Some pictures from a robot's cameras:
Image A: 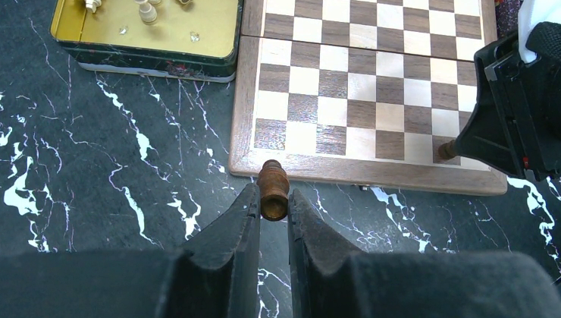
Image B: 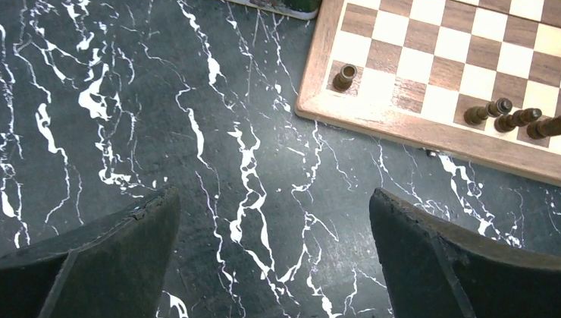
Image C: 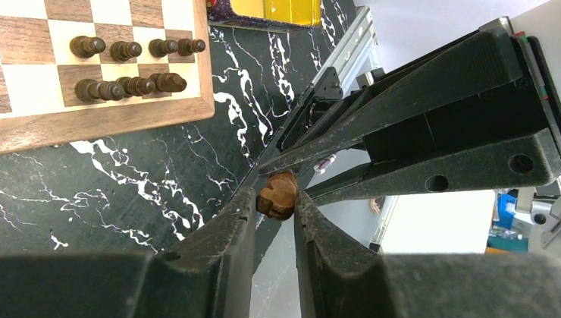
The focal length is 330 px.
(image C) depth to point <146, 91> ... 241 millimetres
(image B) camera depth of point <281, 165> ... 323 millimetres
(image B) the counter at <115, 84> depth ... 329 millimetres
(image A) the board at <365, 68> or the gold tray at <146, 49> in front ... the gold tray
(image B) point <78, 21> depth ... 335 millimetres
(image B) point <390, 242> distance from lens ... 121 millimetres
